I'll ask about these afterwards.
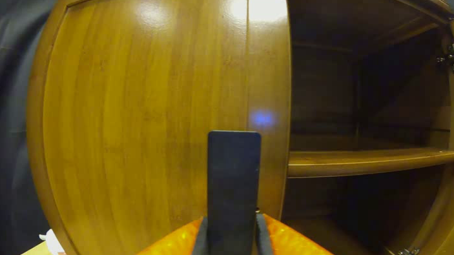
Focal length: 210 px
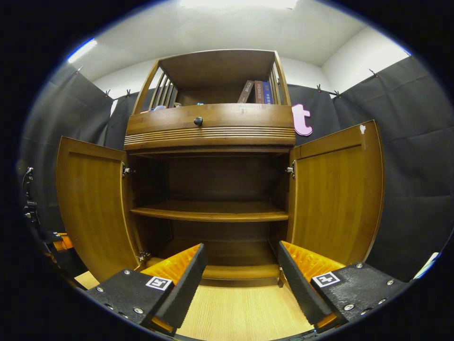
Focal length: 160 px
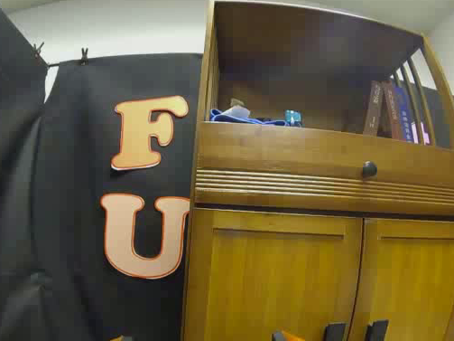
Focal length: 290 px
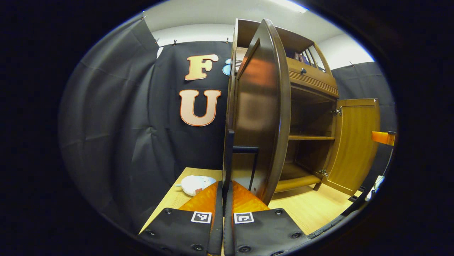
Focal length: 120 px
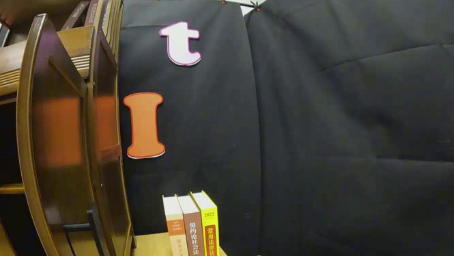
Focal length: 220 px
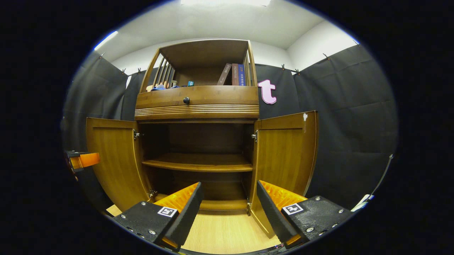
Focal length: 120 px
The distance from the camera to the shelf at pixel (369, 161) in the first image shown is 15.0 cm.
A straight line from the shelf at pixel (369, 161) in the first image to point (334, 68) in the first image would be 41.4 cm long.
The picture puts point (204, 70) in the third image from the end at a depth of 83.6 cm.
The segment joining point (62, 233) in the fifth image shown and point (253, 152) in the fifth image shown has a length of 104.2 cm.
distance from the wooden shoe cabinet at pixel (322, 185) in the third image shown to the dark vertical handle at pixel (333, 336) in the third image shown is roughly 27.5 cm
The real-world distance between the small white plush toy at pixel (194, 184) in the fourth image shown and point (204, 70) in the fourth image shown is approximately 93.9 cm.
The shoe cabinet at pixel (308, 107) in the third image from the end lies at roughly 63.4 cm from the camera.
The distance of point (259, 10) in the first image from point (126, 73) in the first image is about 11.7 cm.
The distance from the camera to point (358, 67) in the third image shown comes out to 88.1 cm.
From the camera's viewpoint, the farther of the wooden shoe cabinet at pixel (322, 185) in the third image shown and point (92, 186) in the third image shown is point (92, 186) in the third image shown.
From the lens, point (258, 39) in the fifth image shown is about 121.5 cm away.
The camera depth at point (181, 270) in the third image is 90.0 cm.
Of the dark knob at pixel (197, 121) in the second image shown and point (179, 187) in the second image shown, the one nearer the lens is the dark knob at pixel (197, 121) in the second image shown.
